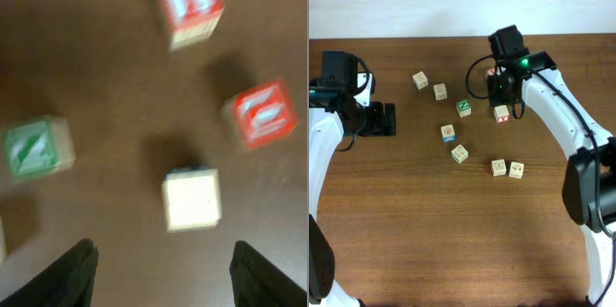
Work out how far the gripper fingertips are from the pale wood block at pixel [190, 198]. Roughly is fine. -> 7 centimetres
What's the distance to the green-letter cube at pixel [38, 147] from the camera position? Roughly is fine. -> 17 centimetres
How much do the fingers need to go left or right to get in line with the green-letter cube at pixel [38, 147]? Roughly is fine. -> left: 7 centimetres
